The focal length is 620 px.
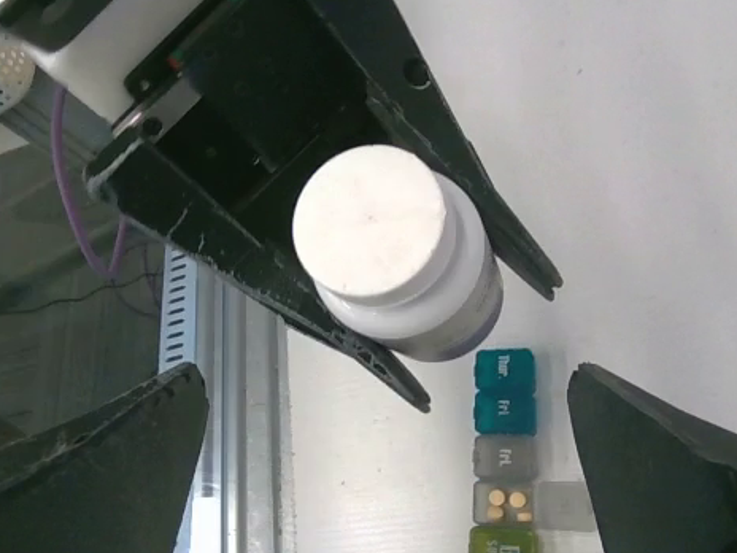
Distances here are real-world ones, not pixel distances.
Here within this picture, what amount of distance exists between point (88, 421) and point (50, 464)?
0.020 meters

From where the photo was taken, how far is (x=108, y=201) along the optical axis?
171mm

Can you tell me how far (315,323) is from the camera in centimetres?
19.2

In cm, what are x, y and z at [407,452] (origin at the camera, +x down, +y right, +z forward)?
(12.5, 2.8, 43.5)

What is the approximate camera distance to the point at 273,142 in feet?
0.665

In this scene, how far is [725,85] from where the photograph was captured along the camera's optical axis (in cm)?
45.1

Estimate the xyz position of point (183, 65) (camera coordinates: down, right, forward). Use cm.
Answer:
(-5.8, -5.1, 17.5)

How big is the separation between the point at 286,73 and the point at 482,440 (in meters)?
0.282

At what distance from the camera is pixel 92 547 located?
0.093 m

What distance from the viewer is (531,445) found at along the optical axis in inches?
15.23

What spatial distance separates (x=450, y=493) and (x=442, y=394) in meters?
0.069

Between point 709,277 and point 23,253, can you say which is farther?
point 23,253

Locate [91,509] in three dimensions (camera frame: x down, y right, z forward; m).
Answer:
(0.035, -0.042, 0.092)

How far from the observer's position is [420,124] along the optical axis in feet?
0.611

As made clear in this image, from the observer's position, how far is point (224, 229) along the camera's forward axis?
0.185 meters

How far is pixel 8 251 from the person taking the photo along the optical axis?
0.687 m

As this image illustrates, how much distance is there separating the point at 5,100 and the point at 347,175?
0.766 metres

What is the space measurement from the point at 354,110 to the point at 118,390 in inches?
17.32

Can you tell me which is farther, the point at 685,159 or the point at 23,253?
the point at 23,253

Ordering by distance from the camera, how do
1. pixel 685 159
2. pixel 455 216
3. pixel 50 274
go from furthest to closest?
pixel 50 274 > pixel 685 159 > pixel 455 216

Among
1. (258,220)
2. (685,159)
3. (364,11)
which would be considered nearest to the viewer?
(364,11)

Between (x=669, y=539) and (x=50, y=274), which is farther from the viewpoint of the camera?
(x=50, y=274)

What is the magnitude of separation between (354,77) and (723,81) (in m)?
0.385
